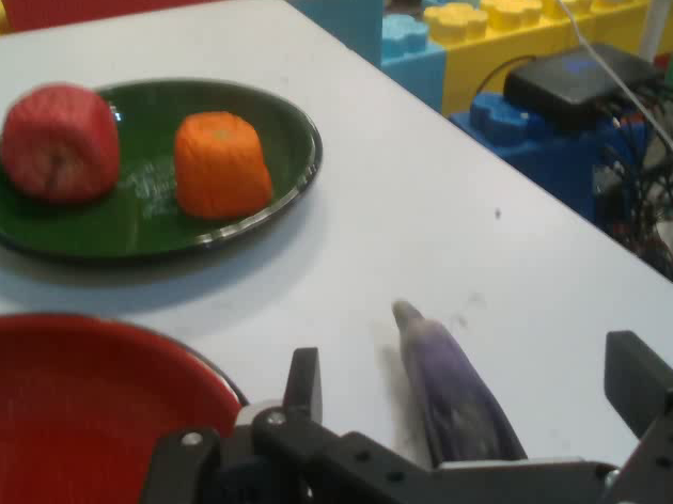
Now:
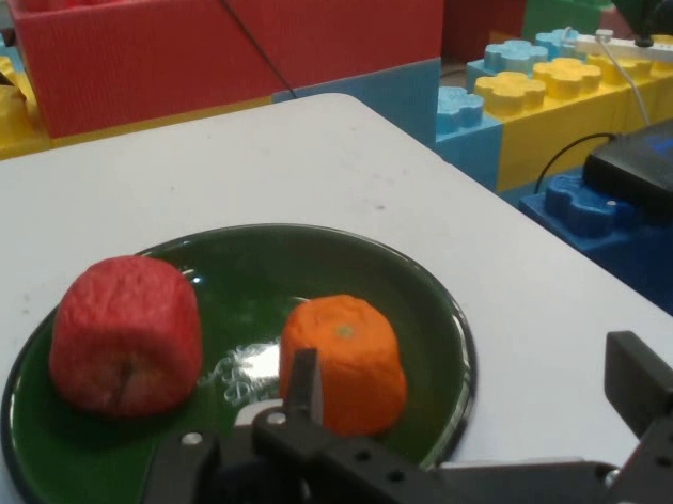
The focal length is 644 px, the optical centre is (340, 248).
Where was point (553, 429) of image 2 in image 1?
[377, 215]
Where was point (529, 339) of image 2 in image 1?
[378, 165]
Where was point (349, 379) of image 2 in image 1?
[220, 165]
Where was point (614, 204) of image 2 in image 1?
[527, 117]
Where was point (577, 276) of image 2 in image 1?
[428, 127]
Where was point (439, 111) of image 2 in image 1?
[385, 35]
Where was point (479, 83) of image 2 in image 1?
[427, 12]
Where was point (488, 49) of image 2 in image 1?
out of view
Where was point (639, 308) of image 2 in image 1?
[468, 147]
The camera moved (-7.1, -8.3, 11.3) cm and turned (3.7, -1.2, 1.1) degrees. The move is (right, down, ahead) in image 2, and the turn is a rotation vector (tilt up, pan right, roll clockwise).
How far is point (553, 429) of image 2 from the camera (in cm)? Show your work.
Match in image 1: (377, 215)
Lens distortion: small
Without the rotation = (377, 215) rotated by (-3.7, 1.2, -1.1) degrees = (390, 256)
Disparity in y = 256 - 429 = -173 px
Pixels from centre = 256 - 248 = 8 px
Depth = (focal length * move down - pixels from centre * move ahead) / disparity = (644 * (-8.3) - 8 * 11.3) / (-173) = (-5345.2 - 90.4) / (-173) = -5435.6 / (-173) = 31.4 cm
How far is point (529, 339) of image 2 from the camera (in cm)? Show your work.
Match in image 1: (378, 165)
Lens distortion: small
Without the rotation = (378, 165) rotated by (-3.7, 1.2, -1.1) degrees = (390, 206)
Disparity in x = 390 - 529 = -139 px
Pixels from centre = 390 - 340 = 50 px
Depth = (focal length * move right - pixels from centre * move ahead) / disparity = (644 * (-7.1) - 50 * 11.3) / (-139) = (-4572.4 - 565) / (-139) = -5137.4 / (-139) = 37.0 cm
